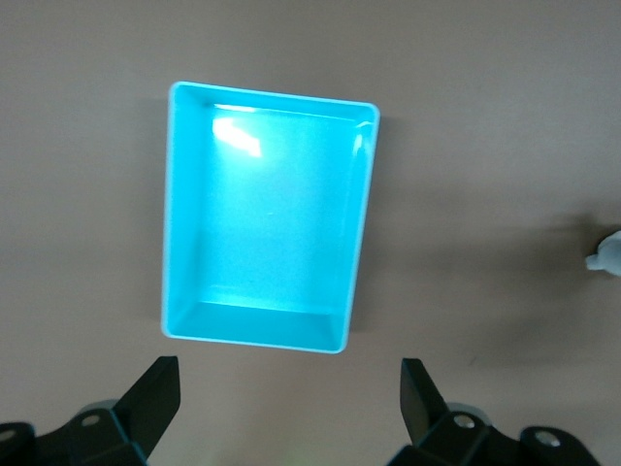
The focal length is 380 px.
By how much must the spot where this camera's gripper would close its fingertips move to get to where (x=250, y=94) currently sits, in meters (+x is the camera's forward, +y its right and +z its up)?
(0.273, -0.063, 0.228)

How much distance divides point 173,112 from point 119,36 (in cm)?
17.9

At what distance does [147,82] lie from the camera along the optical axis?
1.699 feet

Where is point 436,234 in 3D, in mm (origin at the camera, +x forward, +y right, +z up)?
(577, 188, 4)

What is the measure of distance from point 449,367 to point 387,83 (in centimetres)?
46.4

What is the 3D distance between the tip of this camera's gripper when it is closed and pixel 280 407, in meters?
0.527

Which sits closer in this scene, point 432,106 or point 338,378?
point 432,106

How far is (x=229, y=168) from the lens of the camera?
1.792 feet

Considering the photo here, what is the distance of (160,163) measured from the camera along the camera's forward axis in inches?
21.39

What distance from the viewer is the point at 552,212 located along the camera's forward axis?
57.3 centimetres

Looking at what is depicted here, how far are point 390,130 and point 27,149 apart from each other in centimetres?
52.1

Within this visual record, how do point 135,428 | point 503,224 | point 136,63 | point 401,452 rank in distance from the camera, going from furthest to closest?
point 503,224 → point 136,63 → point 135,428 → point 401,452

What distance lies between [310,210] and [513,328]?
0.390m

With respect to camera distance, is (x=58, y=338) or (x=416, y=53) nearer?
(x=416, y=53)

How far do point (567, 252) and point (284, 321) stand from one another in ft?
1.496

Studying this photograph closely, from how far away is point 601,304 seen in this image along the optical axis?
61.0 centimetres

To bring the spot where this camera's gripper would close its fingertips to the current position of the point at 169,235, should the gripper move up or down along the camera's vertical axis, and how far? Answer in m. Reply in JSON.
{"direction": "up", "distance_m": 0.064}

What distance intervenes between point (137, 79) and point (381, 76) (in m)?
0.340

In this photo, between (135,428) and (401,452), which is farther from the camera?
(135,428)

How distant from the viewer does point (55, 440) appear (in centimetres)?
10.3

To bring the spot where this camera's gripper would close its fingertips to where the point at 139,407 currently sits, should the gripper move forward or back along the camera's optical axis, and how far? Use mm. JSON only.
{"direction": "back", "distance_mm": 47}

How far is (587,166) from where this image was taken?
22.01 inches

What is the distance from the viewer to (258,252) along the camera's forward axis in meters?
0.576

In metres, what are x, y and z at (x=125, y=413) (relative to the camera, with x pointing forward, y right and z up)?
(0.114, -0.058, -0.054)

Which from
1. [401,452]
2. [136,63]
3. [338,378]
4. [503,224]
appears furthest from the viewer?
[338,378]

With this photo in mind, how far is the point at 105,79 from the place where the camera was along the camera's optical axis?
51.6cm

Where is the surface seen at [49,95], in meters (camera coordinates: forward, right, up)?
(0.519, -0.367, 0.197)
